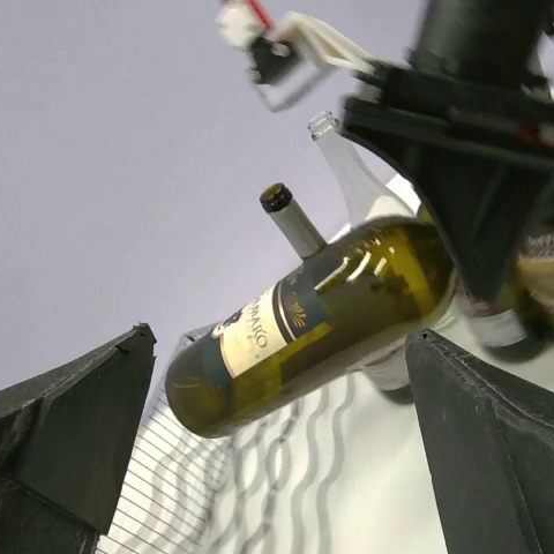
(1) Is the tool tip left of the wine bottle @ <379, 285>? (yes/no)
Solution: yes
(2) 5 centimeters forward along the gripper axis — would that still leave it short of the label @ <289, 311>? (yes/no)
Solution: yes
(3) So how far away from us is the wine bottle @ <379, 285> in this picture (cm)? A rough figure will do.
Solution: 25 centimeters
